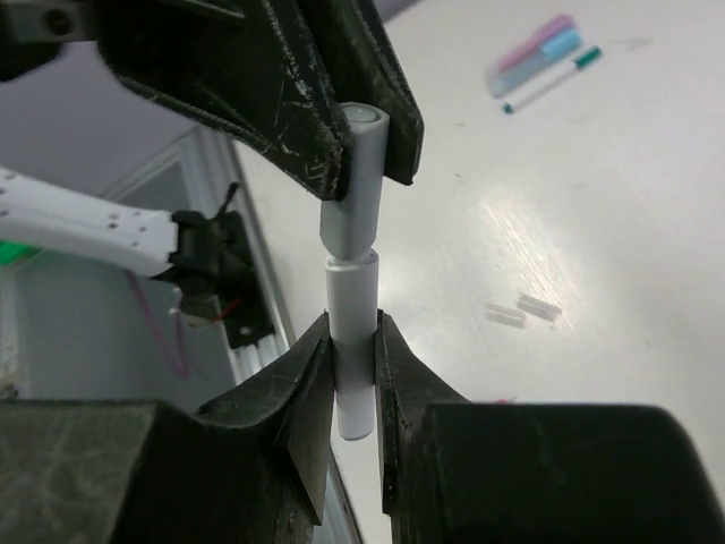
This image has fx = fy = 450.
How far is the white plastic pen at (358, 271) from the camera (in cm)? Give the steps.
Physical size ≈ 1.3 cm
Edge pixels: (325, 270), (377, 272)
Size in the image = √((377 − 325)² + (272 − 270)²) = 52 px
Distance from the camera = focal length × physical size ÷ size in the image = 450 × 1.3 ÷ 52 = 11.2 cm
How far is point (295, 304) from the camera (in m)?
0.591
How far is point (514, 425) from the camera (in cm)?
3.3
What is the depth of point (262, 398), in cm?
7.9
